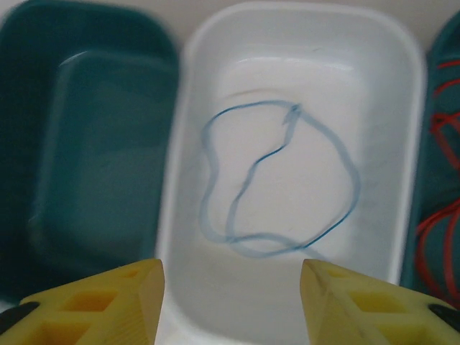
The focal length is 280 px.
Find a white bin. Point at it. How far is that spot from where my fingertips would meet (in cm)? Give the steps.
Where the fingertips would meet: at (232, 273), depth ~ 9.4 cm
White bin: at (402, 86), depth ~ 19.3 cm
Ahead = object depth - fingertip depth = 19.3 - 9.4 = 9.9 cm
Right of the fingertips ~ 11.9 cm
Down from the fingertips ~ -9.3 cm
Distance = sqrt(ahead**2 + right**2 + down**2) = sqrt(9.9**2 + 11.9**2 + (-9.3)**2) = 18.1 cm
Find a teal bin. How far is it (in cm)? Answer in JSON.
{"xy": [93, 158], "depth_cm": 27.8}
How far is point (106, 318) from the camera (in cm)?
5.9
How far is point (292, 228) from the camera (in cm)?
25.4
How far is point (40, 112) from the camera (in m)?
0.271
